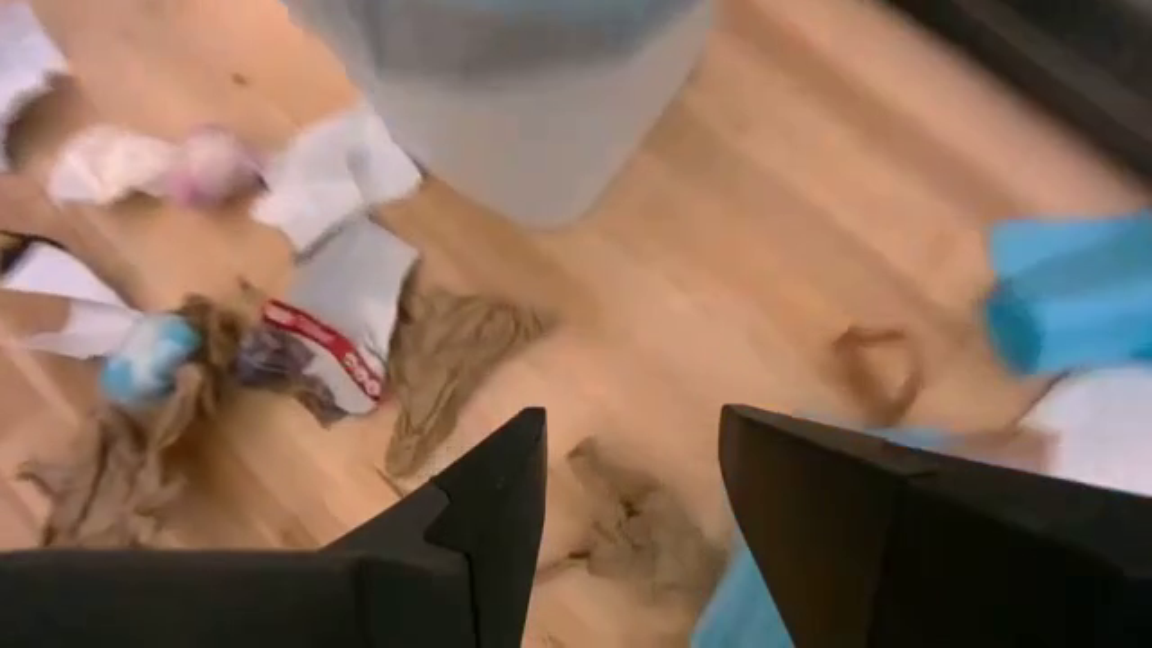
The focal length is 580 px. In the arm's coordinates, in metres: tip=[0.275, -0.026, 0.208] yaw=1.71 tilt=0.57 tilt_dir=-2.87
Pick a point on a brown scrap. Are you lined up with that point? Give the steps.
Brown scrap: at (886, 405)
Going straight down, the gripper lands at: (631, 441)
Error right in the picture ≈ 0.145 m
Error up in the picture ≈ 0.020 m
Picture right, in the arm's axes = (cos(yaw), sin(yaw)) = (cos(1.71), sin(1.71)) = (-0.139, 0.990)
Picture up, in the arm's axes = (-sin(yaw), cos(yaw)) = (-0.990, -0.139)
Move = error right × picture right + error up × picture up = 0.145 × (-0.139, 0.990) + 0.020 × (-0.990, -0.139) = (-0.040, 0.141) m
New position = tip + move = (0.275, -0.026) + (-0.040, 0.141) = (0.235, 0.115) m
Length of the move = √((-0.040)² + 0.141²) = 0.147 m
Lined up (within 0.02 m)? 0.147 ≥ 0.02, so no
